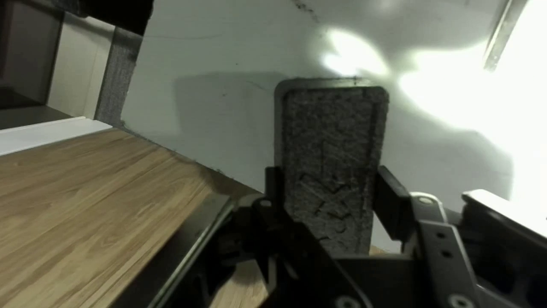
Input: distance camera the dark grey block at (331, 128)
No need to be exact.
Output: I'd say 149 mm.
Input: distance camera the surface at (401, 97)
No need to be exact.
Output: I'd say 204 mm.
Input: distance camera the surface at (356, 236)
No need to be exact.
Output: I'd say 166 mm.
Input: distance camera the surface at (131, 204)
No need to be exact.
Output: I'd say 831 mm.
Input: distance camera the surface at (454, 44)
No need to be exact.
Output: I'd say 192 mm.
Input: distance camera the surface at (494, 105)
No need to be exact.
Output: I'd say 197 mm.
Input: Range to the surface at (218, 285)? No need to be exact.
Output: The camera is 113 mm from the surface at (218, 285).
